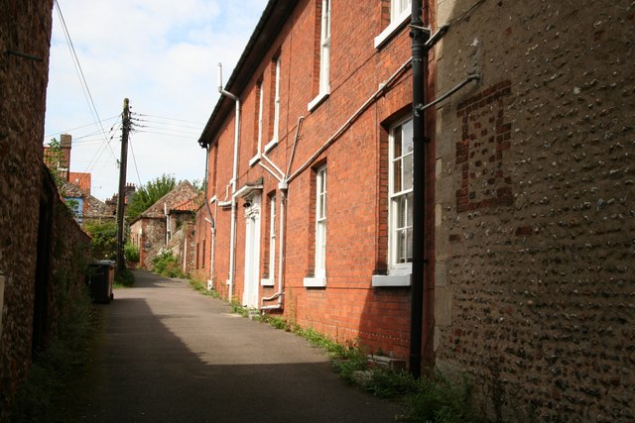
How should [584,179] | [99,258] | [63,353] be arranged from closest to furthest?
1. [584,179]
2. [63,353]
3. [99,258]

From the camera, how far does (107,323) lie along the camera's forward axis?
46.0 ft

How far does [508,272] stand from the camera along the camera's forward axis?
19.7 ft

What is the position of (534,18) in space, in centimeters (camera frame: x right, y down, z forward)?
(189, -169, 589)

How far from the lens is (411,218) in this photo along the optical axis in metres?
8.63

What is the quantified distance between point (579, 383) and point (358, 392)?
3187 mm

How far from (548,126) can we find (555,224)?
83 cm

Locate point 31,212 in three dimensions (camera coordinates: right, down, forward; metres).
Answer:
(-2.76, 0.01, 6.51)

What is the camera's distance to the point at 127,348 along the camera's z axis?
10.6 meters

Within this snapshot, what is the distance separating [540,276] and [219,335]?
795cm

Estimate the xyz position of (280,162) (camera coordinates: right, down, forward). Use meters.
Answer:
(-0.83, -1.08, 15.05)

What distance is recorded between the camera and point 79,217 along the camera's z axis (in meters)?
42.1

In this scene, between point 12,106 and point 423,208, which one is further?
point 423,208

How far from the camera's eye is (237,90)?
65.9 ft

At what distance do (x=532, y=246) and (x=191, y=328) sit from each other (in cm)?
916

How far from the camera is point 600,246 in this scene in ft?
16.2

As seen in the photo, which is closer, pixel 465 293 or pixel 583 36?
pixel 583 36

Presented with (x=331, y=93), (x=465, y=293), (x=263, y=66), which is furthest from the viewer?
(x=263, y=66)

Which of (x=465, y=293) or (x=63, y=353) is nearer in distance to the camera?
(x=465, y=293)

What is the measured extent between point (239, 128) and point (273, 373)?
12475mm

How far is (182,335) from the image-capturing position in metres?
12.4

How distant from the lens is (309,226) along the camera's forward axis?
12562mm

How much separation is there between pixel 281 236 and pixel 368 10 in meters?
5.73
